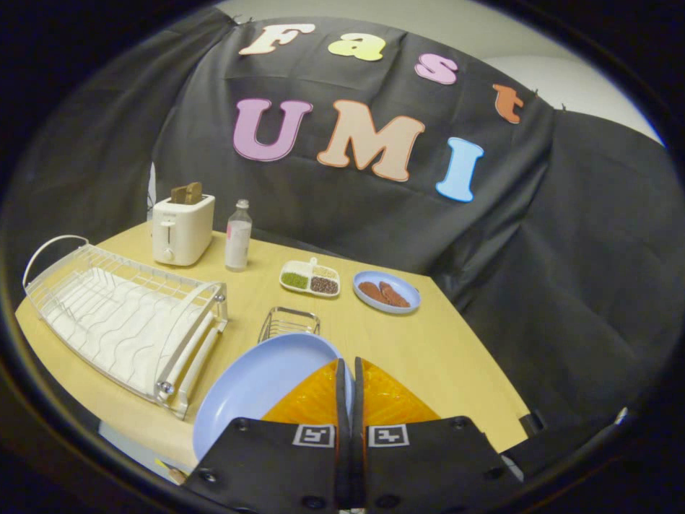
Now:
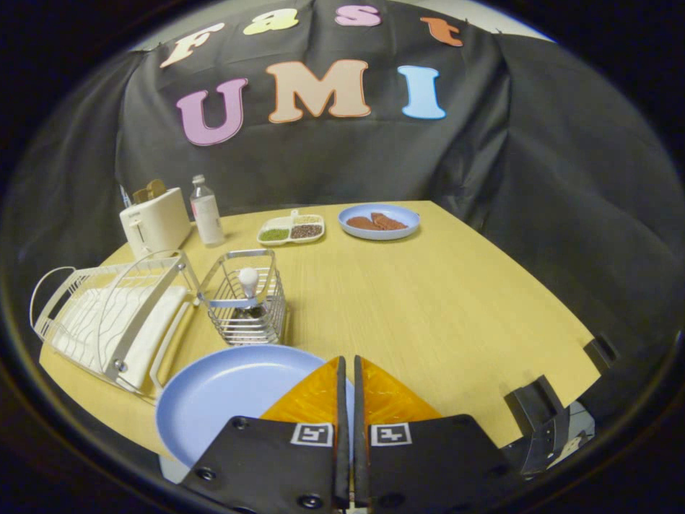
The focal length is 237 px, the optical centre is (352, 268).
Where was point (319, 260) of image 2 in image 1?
[331, 317]
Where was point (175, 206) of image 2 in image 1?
[207, 216]
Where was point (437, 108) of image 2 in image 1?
[467, 191]
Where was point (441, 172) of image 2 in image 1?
[448, 253]
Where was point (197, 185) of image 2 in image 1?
[239, 209]
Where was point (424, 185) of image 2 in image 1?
[430, 263]
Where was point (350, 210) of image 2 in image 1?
[364, 274]
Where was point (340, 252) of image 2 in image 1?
[349, 314]
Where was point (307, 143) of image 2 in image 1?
[341, 191]
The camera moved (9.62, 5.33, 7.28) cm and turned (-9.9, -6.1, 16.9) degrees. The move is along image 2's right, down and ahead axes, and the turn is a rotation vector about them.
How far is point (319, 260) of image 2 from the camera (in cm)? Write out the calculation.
Same point in image 1: (331, 317)
Lens distortion: too large to triangulate
Estimated depth ≈ 45.3 cm
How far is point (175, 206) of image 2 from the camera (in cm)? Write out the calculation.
Same point in image 1: (207, 216)
Lens distortion: too large to triangulate
Estimated depth ≈ 48.8 cm
